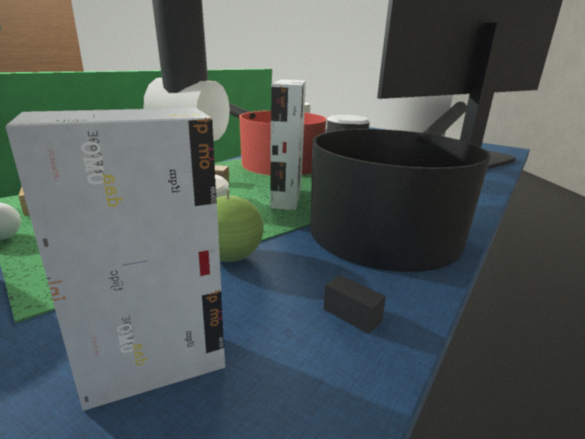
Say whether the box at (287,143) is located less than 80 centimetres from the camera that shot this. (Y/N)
Y
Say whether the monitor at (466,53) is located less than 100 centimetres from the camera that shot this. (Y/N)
Y
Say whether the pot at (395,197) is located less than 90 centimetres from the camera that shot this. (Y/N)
Y
